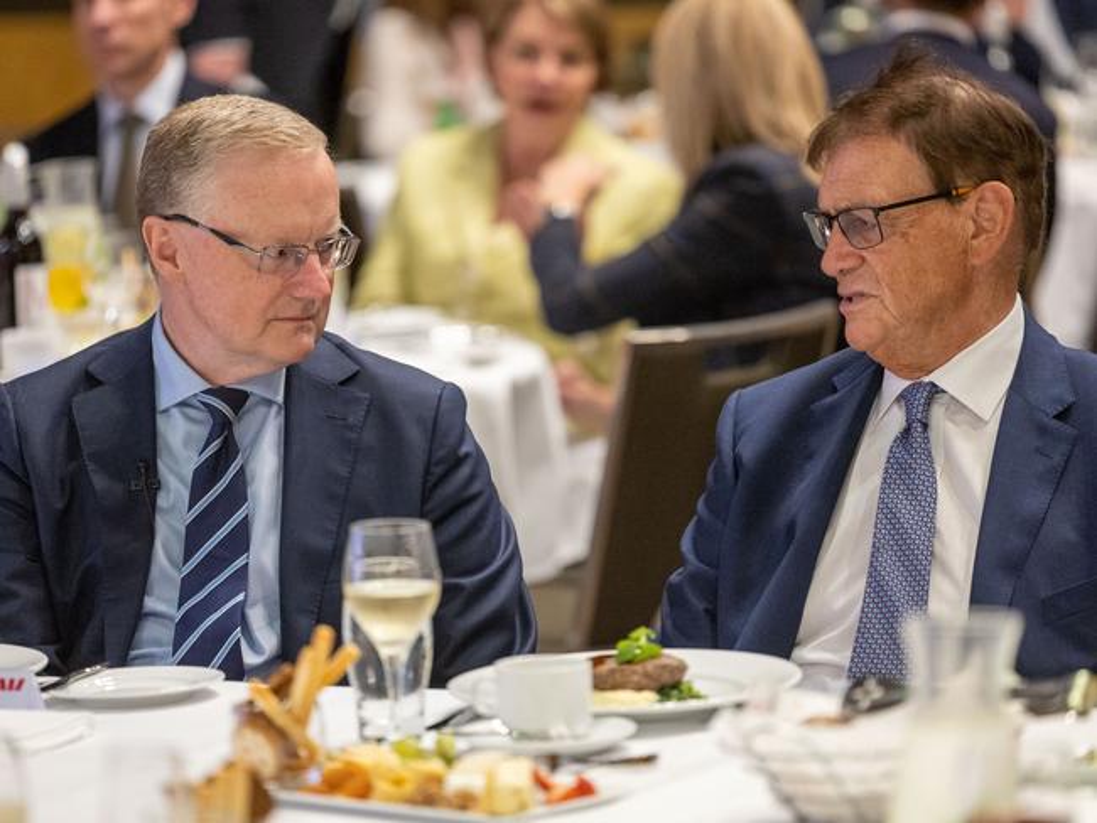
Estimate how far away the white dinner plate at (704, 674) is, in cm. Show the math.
Edges: (447, 687), (801, 678)
Actual size ≈ 36.0 cm
Apparent size = sqrt((801 - 447)^2 + (687 - 678)^2) = 354 px
Focal length ≈ 3410 px
Distance = focal length * actual size / apparent size = 3410 * 36.0 / 354 = 346.8 cm
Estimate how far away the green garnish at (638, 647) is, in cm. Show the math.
Edges: (614, 650), (663, 650)
Actual size ≈ 5.0 cm
Apparent size = 663 - 614 = 49 px
Distance = focal length * actual size / apparent size = 3410 * 5.0 / 49 = 348.0 cm
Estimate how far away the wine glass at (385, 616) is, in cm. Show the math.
Edges: (391, 518), (391, 739)
Actual size ≈ 20.3 cm
Apparent size = 739 - 518 = 221 px
Distance = focal length * actual size / apparent size = 3410 * 20.3 / 221 = 313.2 cm
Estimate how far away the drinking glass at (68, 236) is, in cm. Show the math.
Edges: (59, 160), (79, 311)
Actual size ≈ 33.6 cm
Apparent size = sqrt((79 - 59)^2 + (311 - 160)^2) = 152 px
Distance = focal length * actual size / apparent size = 3410 * 33.6 / 152 = 753.8 cm
